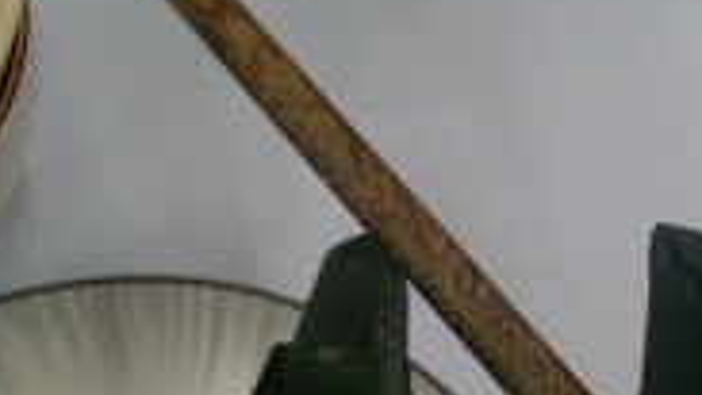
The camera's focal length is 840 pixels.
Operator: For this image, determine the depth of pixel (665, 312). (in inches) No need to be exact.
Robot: approx. 4 in
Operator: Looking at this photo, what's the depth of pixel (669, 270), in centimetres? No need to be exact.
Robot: approx. 9 cm
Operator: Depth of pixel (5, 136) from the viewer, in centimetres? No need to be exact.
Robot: approx. 17 cm
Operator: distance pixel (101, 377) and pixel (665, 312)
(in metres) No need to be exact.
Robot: approx. 0.14 m
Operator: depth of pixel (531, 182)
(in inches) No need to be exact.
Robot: approx. 10 in
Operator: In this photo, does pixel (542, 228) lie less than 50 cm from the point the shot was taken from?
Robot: yes
